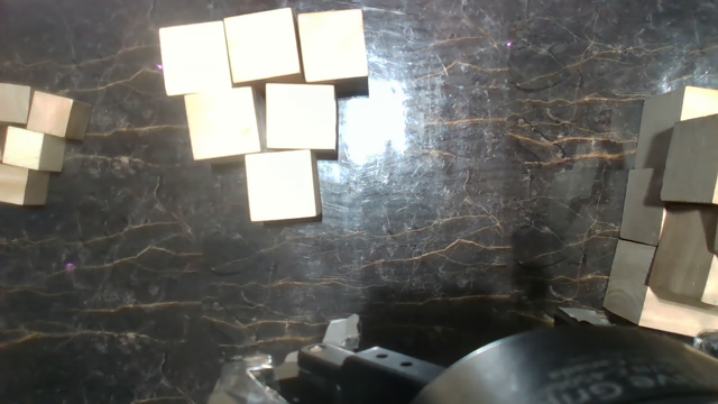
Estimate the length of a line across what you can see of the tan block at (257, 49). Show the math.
Real size ≈ 5.0 cm
Edge pixels: (229, 53), (297, 44)
Apparent size = √((297 - 229)² + (53 - 44)²) = 69 px
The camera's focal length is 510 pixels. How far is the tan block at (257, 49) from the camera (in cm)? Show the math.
Distance = focal length × real size / apparent size = 510 × 5.0 / 69 = 37.0 cm
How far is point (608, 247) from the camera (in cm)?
42.3
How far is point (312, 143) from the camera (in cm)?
37.5
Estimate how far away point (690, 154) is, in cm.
33.6
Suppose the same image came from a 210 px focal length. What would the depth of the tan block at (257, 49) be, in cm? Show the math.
Distance = focal length × real size / apparent size = 210 × 5.0 / 69 = 15.2 cm
